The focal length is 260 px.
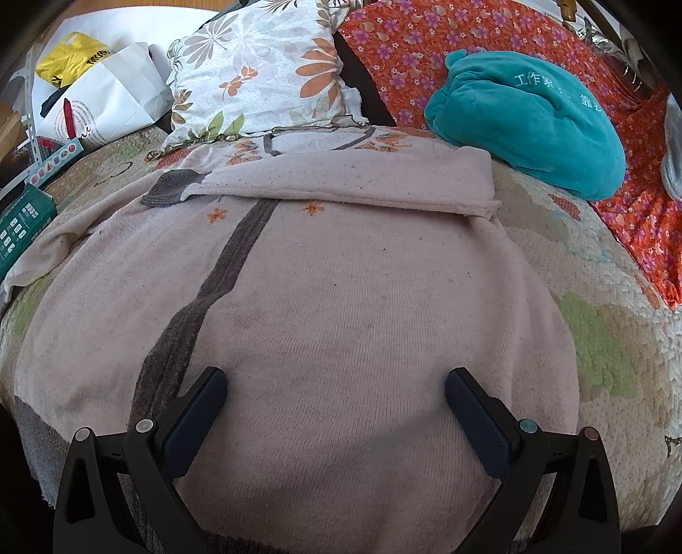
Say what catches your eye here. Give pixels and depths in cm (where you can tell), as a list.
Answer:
- grey cuff (170, 191): 24.4 cm
- green box (21, 225)
- quilted bedspread (597, 341)
- small sweater (341, 307): 12.8 cm

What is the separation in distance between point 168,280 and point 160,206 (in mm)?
146

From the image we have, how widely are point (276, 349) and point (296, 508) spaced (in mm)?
67

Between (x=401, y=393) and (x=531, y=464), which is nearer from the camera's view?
(x=531, y=464)

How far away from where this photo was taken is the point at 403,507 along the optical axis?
63mm

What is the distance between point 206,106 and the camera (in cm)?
37.6

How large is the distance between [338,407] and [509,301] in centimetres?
10.0

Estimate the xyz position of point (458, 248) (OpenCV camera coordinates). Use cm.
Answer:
(8.3, -3.0, 16.3)

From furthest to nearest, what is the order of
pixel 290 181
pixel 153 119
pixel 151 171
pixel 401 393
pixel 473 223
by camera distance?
1. pixel 153 119
2. pixel 151 171
3. pixel 290 181
4. pixel 473 223
5. pixel 401 393

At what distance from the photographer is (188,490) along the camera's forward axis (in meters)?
0.07

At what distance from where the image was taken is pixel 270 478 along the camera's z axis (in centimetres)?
7.1

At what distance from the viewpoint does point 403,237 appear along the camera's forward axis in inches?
6.68

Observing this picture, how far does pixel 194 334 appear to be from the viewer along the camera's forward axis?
0.11 m

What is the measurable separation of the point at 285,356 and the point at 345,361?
2.6 cm

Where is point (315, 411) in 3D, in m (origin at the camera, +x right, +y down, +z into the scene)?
(-0.008, 0.044, 0.090)

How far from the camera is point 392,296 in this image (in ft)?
0.44

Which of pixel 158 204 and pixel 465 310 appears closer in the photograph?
pixel 465 310

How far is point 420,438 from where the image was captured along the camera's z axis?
81 mm
